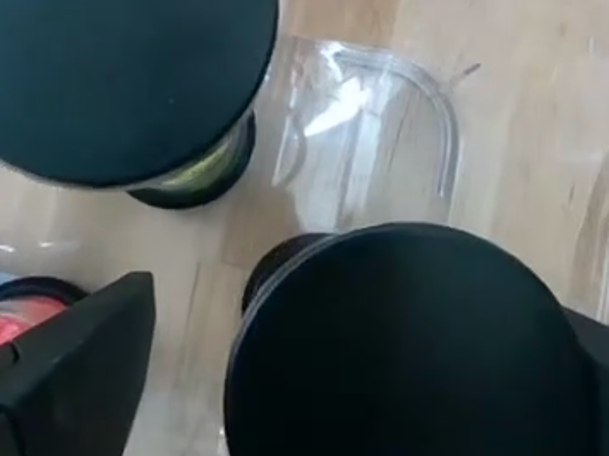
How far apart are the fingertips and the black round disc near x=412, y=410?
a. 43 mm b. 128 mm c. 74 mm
a
